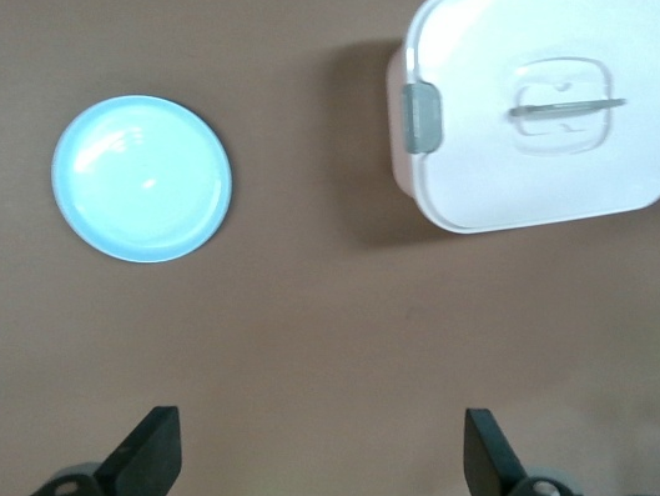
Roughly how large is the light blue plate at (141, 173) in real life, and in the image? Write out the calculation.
Actual span ≈ 18.8 cm
Edges: (53, 179), (231, 179)
Span in the image = 231 - 53 = 178 px
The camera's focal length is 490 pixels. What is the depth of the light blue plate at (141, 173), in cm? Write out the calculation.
Depth = focal length × actual span / span in the image = 490 × 18.8 / 178 = 51.8 cm
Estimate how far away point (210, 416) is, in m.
0.63
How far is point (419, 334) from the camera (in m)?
0.68
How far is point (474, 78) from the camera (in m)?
0.47
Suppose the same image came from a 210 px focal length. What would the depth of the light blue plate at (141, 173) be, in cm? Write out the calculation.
Depth = focal length × actual span / span in the image = 210 × 18.8 / 178 = 22.2 cm
